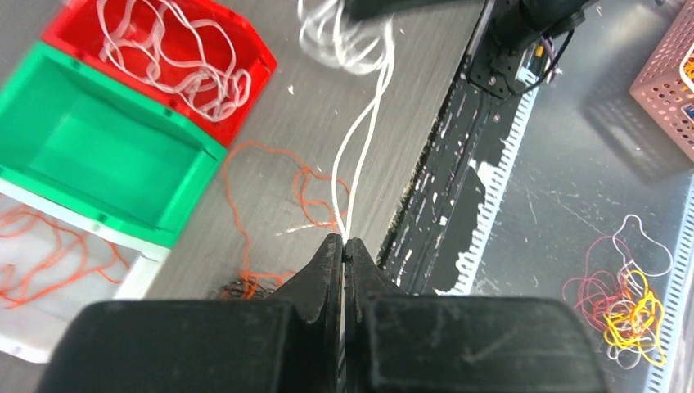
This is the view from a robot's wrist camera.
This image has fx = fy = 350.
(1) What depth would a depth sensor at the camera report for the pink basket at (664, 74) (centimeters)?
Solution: 53.5 cm
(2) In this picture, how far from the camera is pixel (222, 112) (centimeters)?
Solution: 37.6 cm
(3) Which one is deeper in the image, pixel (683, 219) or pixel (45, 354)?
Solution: pixel (683, 219)
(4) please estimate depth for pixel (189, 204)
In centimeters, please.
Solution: 37.1 cm
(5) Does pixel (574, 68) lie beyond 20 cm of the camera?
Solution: yep
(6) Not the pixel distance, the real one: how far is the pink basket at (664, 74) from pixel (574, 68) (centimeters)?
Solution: 12.1 cm
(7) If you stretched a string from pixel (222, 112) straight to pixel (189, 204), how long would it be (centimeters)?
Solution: 10.3 cm
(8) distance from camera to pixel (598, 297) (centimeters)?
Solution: 53.0 cm
